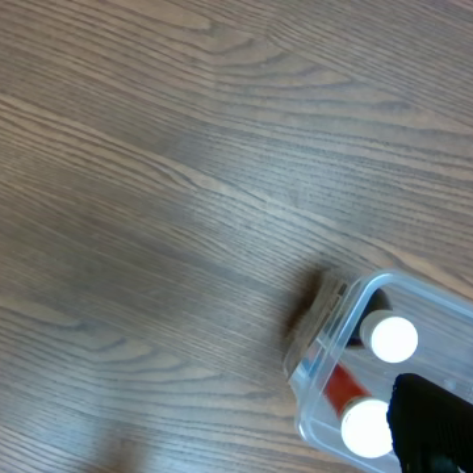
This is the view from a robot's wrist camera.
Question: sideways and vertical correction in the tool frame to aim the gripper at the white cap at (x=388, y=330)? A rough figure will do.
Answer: The alignment correction needed for the white cap at (x=388, y=330) in the gripper frame is 5 in to the right and 4 in down.

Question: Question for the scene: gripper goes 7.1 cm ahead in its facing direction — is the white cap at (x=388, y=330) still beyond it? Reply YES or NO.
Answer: YES

